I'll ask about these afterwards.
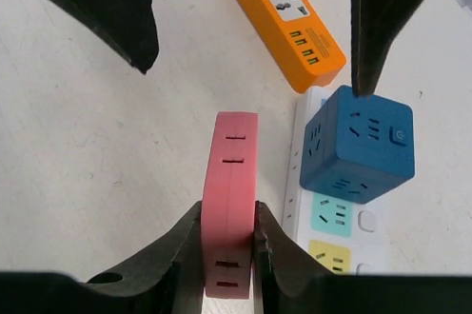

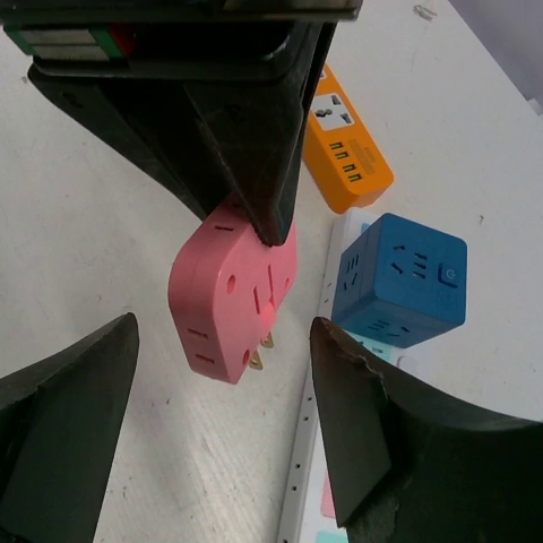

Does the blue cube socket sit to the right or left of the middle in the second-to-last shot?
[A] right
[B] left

A

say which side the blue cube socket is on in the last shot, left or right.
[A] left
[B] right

B

